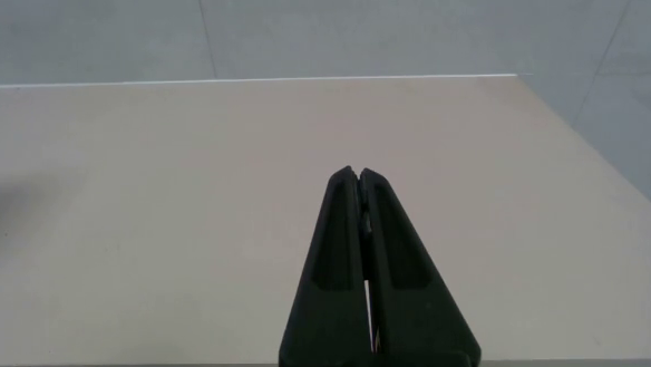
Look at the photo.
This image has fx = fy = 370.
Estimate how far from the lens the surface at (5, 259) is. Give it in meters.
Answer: The distance from the camera to the surface at (5, 259) is 0.365 meters.
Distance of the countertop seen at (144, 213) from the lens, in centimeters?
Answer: Seen from the camera, the countertop seen at (144, 213) lies at a depth of 40.7 centimeters.
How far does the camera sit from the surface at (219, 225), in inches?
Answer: In this image, the depth of the surface at (219, 225) is roughly 15.4 inches.
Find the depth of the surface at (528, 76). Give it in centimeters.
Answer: The distance from the camera to the surface at (528, 76) is 66.1 centimeters.
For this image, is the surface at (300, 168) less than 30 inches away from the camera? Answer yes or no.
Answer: Yes
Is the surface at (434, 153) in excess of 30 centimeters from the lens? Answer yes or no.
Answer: Yes
